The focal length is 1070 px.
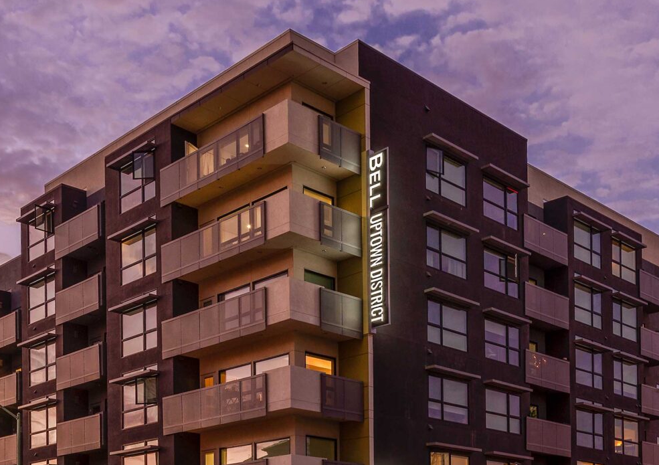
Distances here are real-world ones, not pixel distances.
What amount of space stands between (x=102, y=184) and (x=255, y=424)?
1906 centimetres

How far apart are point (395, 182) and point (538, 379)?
12.9 metres

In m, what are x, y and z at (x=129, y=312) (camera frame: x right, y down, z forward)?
(-8.82, 3.52, 47.16)

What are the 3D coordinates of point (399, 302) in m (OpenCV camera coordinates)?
(2.69, 2.71, 41.15)

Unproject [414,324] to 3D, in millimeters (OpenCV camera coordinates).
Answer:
(3326, 3616, 41696)

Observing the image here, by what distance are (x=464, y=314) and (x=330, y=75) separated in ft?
38.0

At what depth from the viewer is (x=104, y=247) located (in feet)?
169

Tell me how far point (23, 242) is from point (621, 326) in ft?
106

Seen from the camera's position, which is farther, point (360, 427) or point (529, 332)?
point (529, 332)

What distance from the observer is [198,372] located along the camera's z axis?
43775 millimetres

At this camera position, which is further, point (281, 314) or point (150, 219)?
point (150, 219)

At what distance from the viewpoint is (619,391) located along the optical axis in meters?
56.0

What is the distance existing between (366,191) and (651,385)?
28.8 m

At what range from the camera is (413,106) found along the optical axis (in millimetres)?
44178

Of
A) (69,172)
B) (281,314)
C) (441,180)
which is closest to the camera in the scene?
(281,314)

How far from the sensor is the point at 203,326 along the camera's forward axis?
41634 millimetres

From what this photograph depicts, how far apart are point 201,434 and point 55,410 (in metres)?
12.3

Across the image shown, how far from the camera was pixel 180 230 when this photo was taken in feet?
147

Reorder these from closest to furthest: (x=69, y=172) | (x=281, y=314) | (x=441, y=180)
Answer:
(x=281, y=314), (x=441, y=180), (x=69, y=172)

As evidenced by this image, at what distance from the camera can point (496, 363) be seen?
151ft

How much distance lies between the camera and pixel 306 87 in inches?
1650

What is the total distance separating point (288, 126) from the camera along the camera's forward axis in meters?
38.9

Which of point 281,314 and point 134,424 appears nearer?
point 281,314
